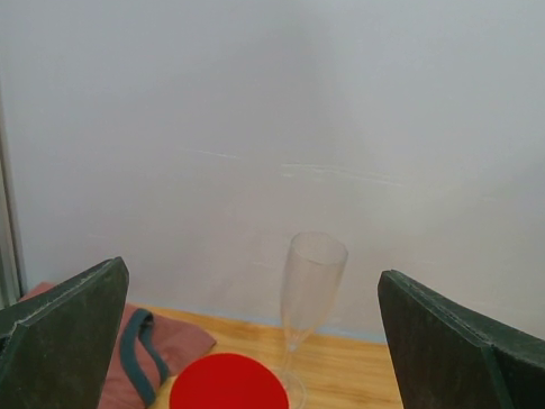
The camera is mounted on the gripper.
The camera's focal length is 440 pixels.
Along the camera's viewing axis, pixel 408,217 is 20.8 inches out.
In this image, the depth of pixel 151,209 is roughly 20.7 inches.
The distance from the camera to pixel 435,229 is 21.1 inches.
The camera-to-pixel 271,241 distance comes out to 21.5 inches.
